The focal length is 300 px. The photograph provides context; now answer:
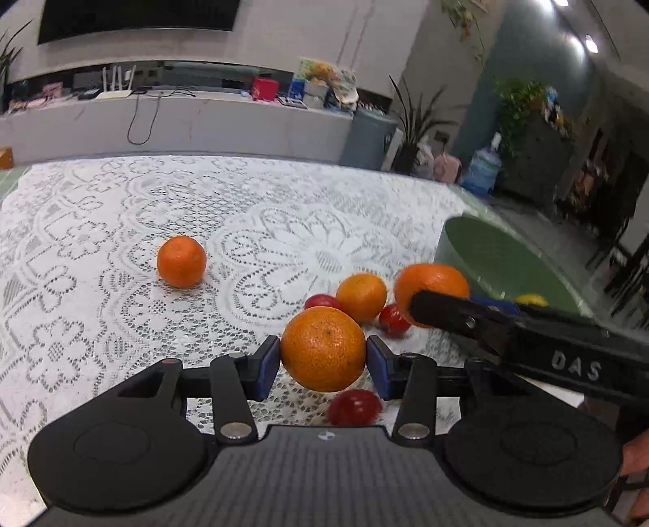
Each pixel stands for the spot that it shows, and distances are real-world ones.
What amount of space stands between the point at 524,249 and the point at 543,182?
3.356m

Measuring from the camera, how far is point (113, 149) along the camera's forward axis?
1.227 meters

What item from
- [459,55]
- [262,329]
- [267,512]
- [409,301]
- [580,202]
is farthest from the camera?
[580,202]

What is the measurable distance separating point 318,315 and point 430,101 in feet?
7.444

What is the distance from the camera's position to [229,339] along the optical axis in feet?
0.712

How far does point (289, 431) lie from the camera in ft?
0.198

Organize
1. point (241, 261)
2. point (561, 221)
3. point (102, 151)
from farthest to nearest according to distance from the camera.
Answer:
point (561, 221) → point (102, 151) → point (241, 261)

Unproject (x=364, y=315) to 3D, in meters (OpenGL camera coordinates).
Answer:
(0.033, -0.038, -0.253)

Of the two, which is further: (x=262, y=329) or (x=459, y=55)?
(x=459, y=55)

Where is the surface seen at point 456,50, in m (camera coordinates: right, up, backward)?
(1.010, 1.699, -1.714)

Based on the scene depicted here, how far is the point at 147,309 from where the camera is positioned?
0.213m

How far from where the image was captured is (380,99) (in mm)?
1868

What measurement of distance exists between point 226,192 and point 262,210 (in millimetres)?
63

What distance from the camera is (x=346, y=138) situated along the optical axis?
1.728 m

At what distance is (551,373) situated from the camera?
3.52 inches

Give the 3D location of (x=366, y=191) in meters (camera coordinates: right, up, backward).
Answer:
(0.070, 0.137, -0.512)

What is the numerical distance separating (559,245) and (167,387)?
122.52 inches

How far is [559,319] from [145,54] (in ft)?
6.422

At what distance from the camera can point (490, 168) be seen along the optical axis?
217.6 cm

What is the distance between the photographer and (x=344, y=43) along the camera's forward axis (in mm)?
1512

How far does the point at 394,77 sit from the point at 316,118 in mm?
755

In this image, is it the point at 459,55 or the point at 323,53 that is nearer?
the point at 323,53

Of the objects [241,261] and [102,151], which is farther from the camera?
[102,151]
